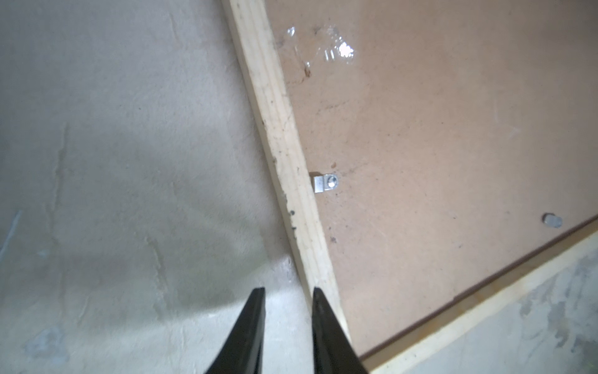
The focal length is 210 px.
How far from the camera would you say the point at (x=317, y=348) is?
~81 mm

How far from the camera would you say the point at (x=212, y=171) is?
~106 mm

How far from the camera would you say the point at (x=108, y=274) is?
~99 mm

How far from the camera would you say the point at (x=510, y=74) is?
~147 mm

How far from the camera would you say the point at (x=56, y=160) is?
~91 mm

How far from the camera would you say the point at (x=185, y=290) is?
~108 mm

